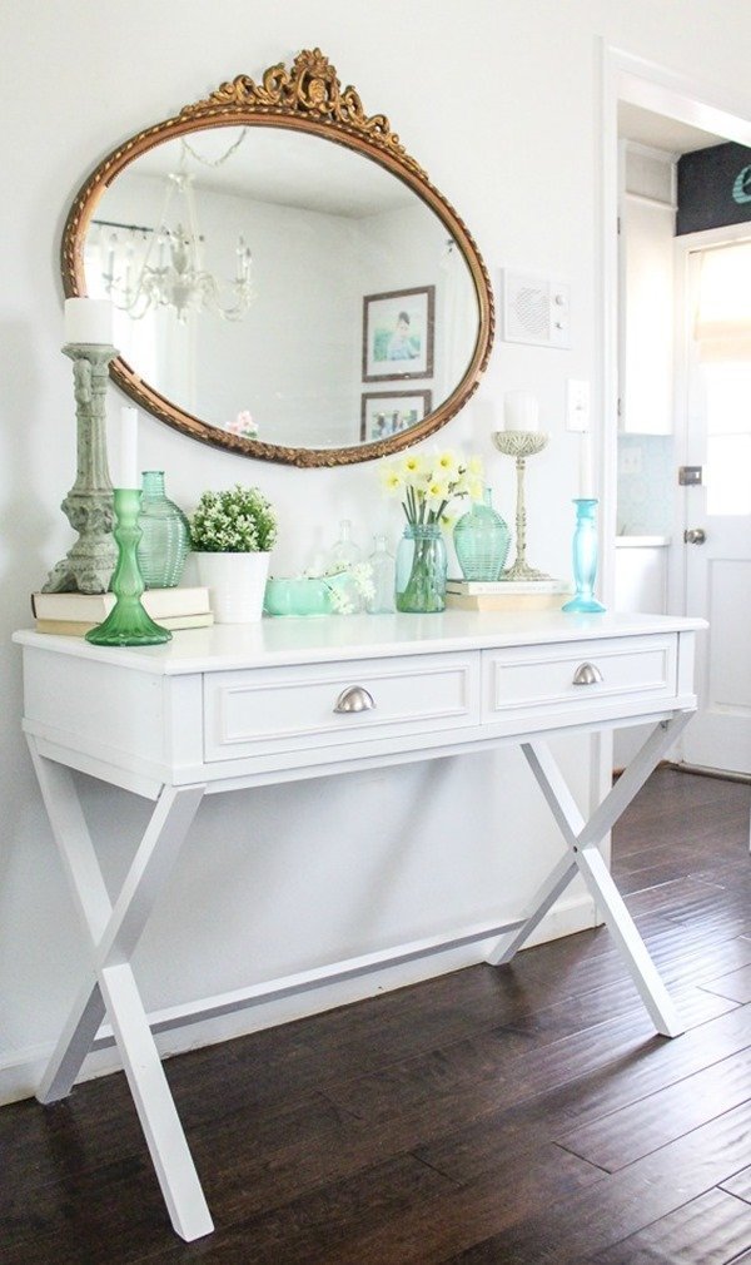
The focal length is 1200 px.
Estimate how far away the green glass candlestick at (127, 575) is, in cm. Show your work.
Edges: (139, 490), (109, 647)
Physical size: about 24.0 cm
Size in the image = sqrt((139 - 109)^2 + (647 - 490)^2) = 160 px
Depth = focal length * physical size / size in the image = 1200 * 24.0 / 160 = 180.0 cm
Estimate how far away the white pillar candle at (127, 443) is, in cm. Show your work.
Edges: (128, 406), (128, 489)
Physical size: about 12.6 cm
Size in the image = 489 - 406 = 83 px
Depth = focal length * physical size / size in the image = 1200 * 12.6 / 83 = 182.2 cm
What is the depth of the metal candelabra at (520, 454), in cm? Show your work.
Edges: (519, 430), (519, 580)
Physical size: about 33.1 cm
Size in the image = 580 - 430 = 150 px
Depth = focal length * physical size / size in the image = 1200 * 33.1 / 150 = 264.8 cm
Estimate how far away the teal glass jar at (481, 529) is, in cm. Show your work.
Edges: (474, 502), (494, 581)
Physical size: about 17.4 cm
Size in the image = sqrt((494 - 474)^2 + (581 - 502)^2) = 81 px
Depth = focal length * physical size / size in the image = 1200 * 17.4 / 81 = 257.8 cm
